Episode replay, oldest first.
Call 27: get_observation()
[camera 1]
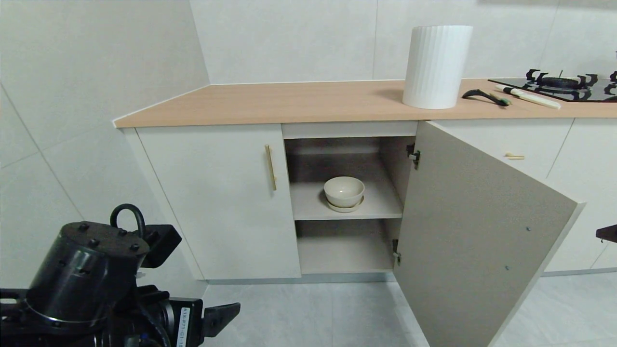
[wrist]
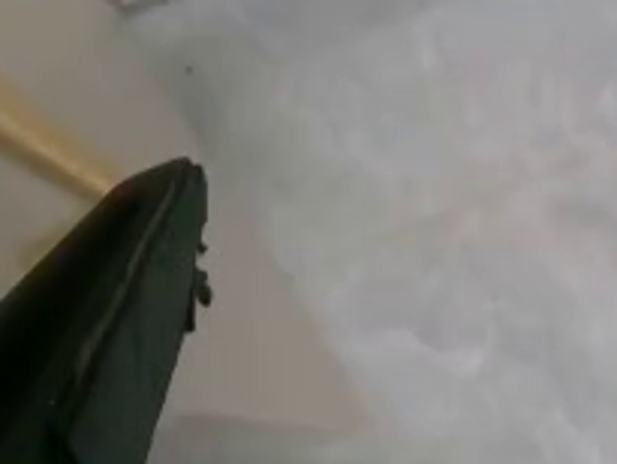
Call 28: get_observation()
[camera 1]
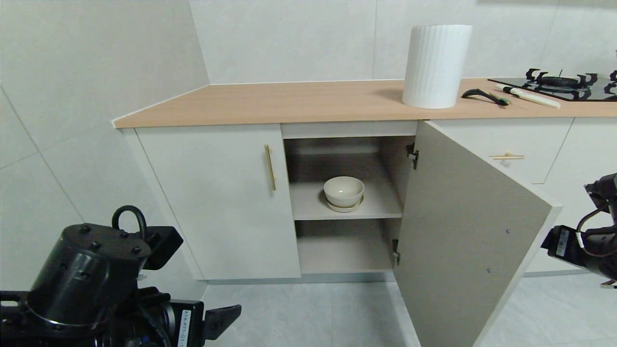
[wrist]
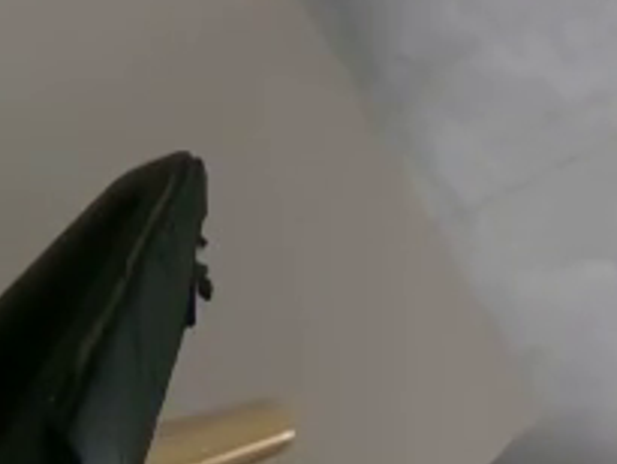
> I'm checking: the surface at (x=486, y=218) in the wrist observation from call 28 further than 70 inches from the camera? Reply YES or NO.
NO
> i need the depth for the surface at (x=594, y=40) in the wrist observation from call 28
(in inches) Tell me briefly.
I'd estimate 30.2 inches.
